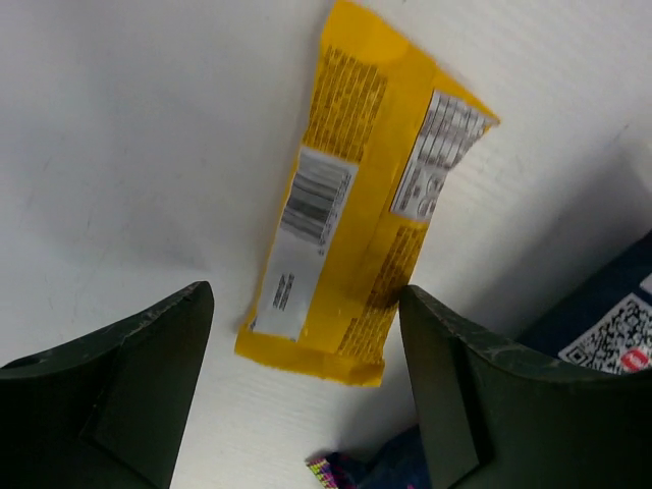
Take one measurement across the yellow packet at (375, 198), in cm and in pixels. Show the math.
Physical span ≈ 12.8 cm
Edge pixels: (326, 377), (417, 48)
Span in the image = √((417 − 326)² + (377 − 48)²) = 341 px
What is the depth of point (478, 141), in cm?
15.0
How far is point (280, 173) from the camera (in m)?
0.149
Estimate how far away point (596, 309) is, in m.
0.147
